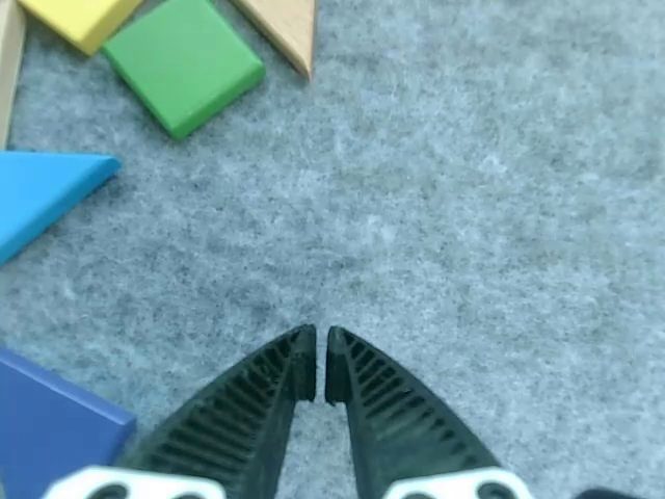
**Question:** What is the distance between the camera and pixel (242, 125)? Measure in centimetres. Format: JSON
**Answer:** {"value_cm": 14.6}

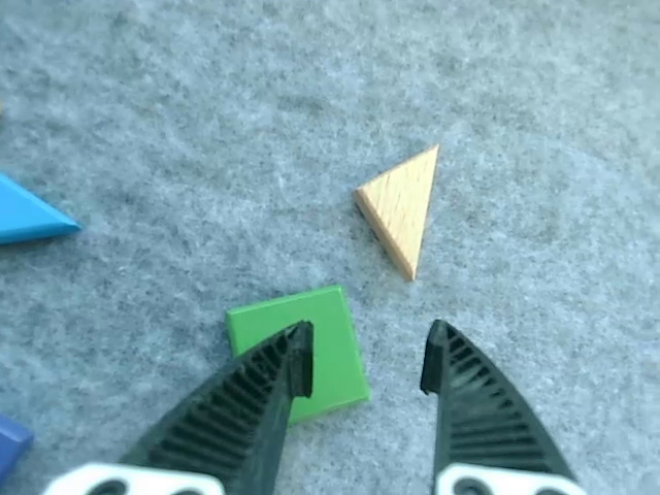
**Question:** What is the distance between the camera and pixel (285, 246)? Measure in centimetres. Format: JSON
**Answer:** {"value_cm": 14.9}

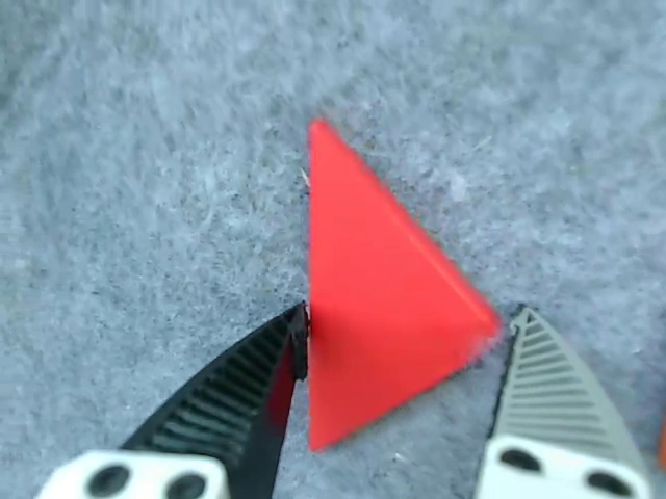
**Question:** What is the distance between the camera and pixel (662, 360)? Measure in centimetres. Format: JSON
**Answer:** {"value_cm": 11.9}

